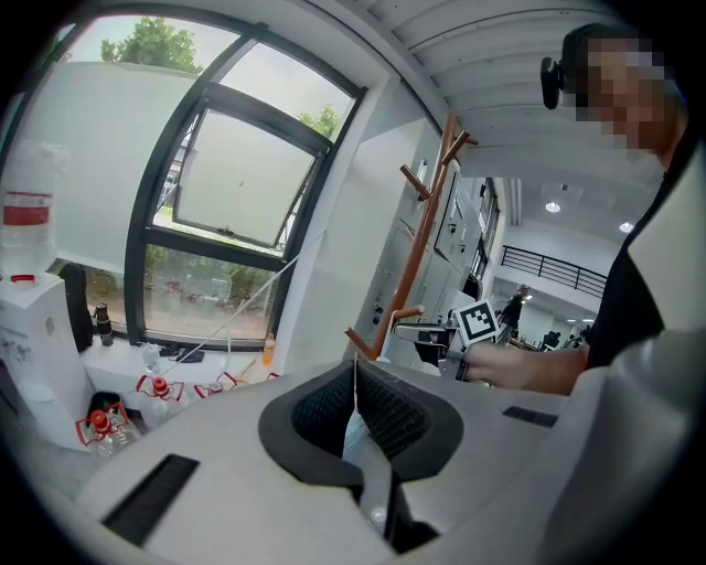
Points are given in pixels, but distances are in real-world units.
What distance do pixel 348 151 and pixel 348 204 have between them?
1.522 feet

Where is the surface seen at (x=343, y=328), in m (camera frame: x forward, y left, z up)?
(0.596, 0.039, -0.173)

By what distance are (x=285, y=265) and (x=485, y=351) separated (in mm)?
1094

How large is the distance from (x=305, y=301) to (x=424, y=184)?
788 mm

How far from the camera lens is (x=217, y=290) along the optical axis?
0.909m

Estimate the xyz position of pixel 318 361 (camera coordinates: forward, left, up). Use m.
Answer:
(0.687, 0.160, -0.356)

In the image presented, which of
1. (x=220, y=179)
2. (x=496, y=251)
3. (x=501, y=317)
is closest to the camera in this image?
(x=220, y=179)

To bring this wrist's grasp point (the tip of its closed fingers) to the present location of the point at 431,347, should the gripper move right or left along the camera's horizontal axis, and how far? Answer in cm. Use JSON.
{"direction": "right", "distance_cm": 15.8}

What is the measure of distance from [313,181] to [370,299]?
891mm

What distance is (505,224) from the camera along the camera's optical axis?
4720 mm

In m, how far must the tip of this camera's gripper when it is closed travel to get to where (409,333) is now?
0.239

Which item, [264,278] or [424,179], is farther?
[264,278]

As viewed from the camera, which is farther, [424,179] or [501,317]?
[501,317]

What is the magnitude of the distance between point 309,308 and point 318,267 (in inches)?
8.45

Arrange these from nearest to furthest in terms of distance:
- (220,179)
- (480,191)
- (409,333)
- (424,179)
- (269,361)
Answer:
(409,333), (424,179), (220,179), (269,361), (480,191)

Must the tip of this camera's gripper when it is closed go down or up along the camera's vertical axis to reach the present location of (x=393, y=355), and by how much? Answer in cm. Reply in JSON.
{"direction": "down", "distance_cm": 34.0}

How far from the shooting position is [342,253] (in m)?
0.693

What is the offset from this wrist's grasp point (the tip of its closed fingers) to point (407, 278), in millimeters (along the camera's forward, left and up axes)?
(256, -113, 60)

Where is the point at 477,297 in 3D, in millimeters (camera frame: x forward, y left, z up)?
(2422, -2063, -271)

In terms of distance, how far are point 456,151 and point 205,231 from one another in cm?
128.0

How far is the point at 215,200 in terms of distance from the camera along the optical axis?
78.5cm

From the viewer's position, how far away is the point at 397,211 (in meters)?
0.516

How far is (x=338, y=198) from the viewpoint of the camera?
2.682 feet

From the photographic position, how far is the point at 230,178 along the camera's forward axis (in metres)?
0.783

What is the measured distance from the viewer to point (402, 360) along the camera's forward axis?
3.008ft

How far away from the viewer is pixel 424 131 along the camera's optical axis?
0.485 metres
